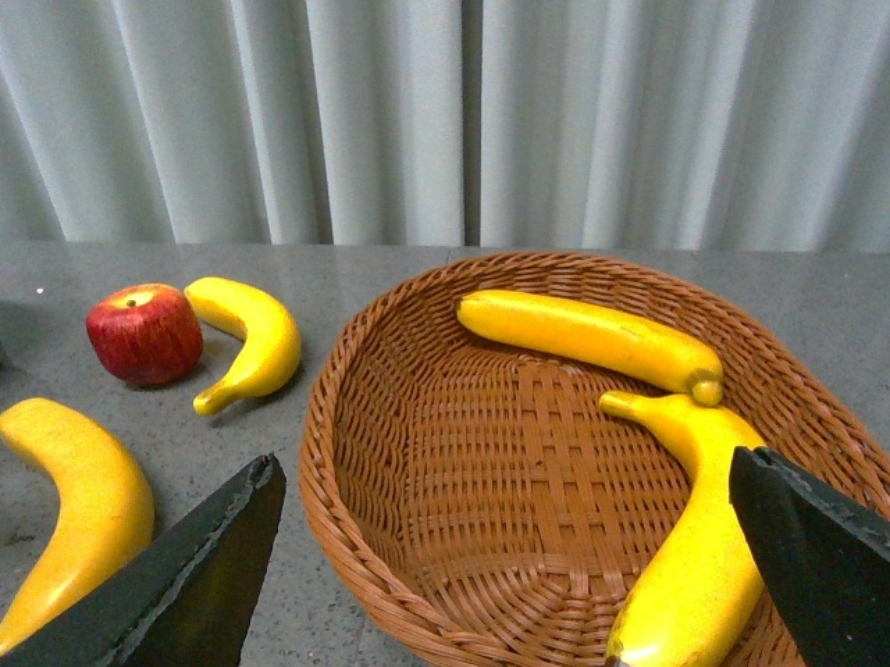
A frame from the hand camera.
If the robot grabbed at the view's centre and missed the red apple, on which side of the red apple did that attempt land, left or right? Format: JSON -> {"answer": "right"}
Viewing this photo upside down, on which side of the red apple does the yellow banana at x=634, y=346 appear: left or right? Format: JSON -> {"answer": "left"}
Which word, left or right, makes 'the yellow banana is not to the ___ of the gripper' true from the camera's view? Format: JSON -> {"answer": "left"}
